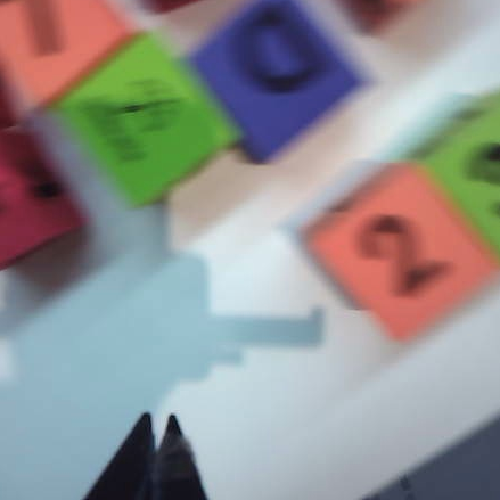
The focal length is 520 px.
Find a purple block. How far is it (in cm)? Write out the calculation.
Pixel: (272, 66)
Edges: (229, 23), (311, 122)
Span in pixels = sqrt((311 - 229)^2 + (122 - 23)^2) = 129 px
Actual span: about 4.7 cm
Depth = focal length * actual span / span in pixels = 520 * 4.7 / 129 = 18.9 cm
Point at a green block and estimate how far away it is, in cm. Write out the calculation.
Pixel: (141, 115)
Edges: (101, 66), (188, 173)
Span in pixels = sqrt((188 - 101)^2 + (173 - 66)^2) = 138 px
Actual span: about 5.2 cm
Depth = focal length * actual span / span in pixels = 520 * 5.2 / 138 = 19.6 cm
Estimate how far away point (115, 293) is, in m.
0.26
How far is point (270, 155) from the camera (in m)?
0.19
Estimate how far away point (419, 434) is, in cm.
25.3
